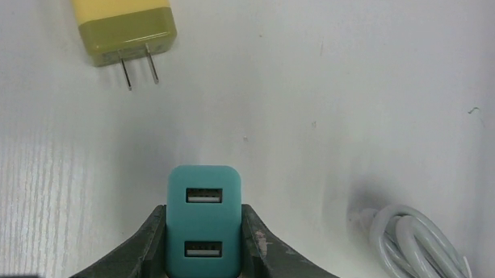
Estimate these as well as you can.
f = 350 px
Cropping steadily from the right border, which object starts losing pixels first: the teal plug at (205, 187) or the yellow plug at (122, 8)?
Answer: The teal plug.
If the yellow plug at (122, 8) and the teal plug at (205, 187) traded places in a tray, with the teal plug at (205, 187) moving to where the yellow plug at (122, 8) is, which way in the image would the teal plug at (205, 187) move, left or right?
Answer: Left.
